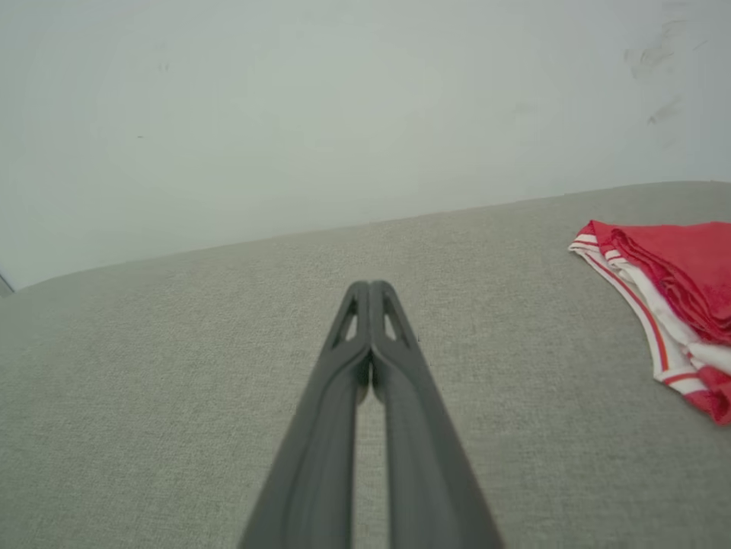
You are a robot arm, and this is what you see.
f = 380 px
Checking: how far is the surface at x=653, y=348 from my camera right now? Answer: About 22.6 cm.
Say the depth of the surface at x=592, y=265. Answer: About 30.2 cm.
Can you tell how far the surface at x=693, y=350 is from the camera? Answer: About 20.3 cm.
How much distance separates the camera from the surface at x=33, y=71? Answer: About 64.0 cm.
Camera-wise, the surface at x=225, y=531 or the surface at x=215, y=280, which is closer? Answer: The surface at x=225, y=531.
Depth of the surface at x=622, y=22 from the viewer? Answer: About 48.2 cm.
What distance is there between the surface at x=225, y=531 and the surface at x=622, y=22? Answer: About 70.0 cm.
